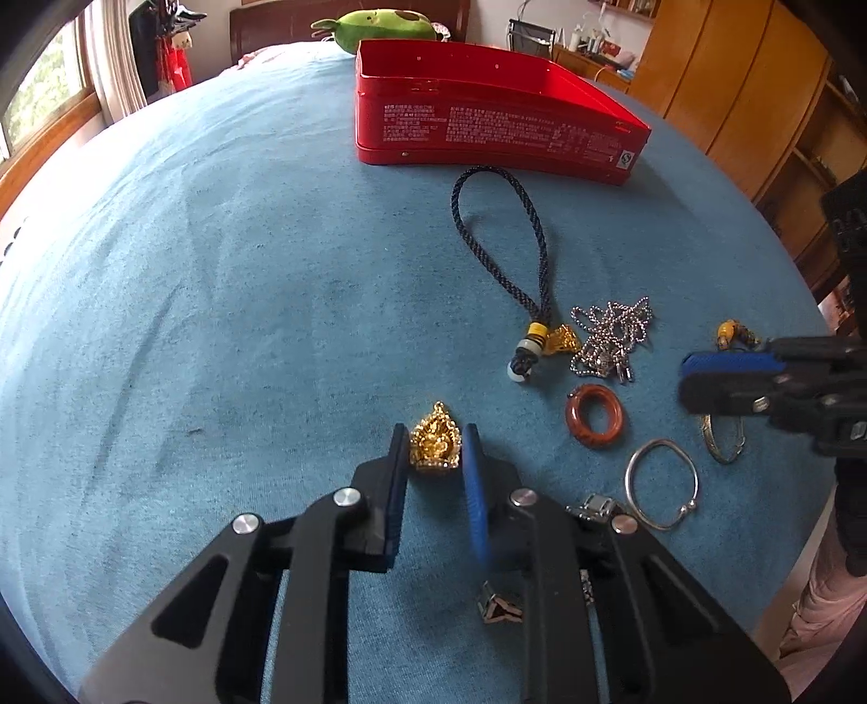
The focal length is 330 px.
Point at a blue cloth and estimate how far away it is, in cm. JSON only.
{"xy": [227, 302], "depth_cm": 14.0}
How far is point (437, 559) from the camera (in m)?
0.104
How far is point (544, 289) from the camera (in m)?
0.165
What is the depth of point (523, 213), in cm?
19.8
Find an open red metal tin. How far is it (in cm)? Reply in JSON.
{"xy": [487, 125], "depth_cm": 19.1}
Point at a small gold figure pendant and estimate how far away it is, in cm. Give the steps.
Position in the image: (433, 442)
Opposite edges: (435, 471), (436, 401)
Size in pixels = sqrt((436 - 435)^2 + (471 - 401)^2) = 70 px
Actual size: about 2.7 cm
Distance from the camera = focal length * actual size / size in pixels = 330 * 2.7 / 70 = 12.7 cm
